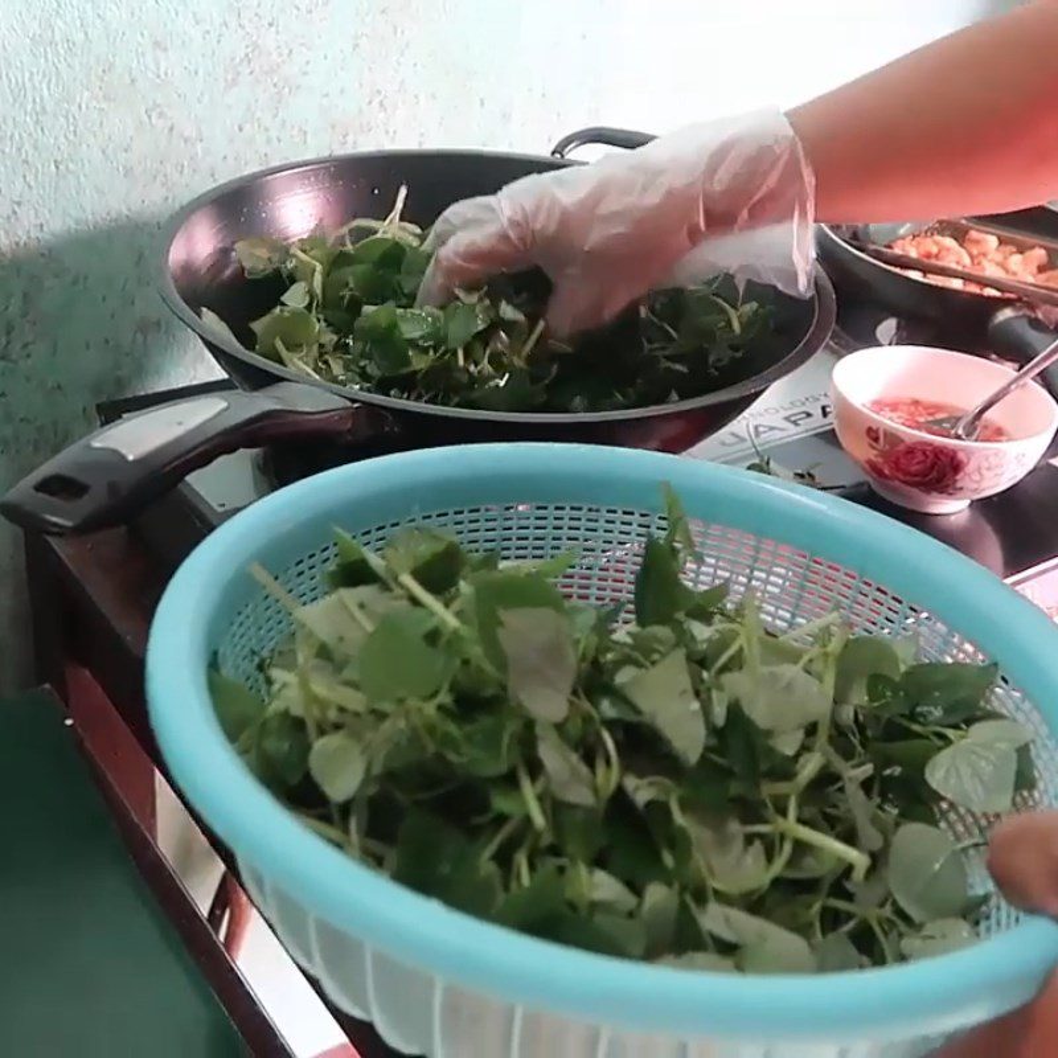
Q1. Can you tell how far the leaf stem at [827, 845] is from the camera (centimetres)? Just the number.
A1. 74

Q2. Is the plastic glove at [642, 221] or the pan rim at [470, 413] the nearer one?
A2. pan rim

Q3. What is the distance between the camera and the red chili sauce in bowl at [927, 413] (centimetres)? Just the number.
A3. 110

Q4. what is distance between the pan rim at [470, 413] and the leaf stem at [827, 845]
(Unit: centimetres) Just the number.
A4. 26

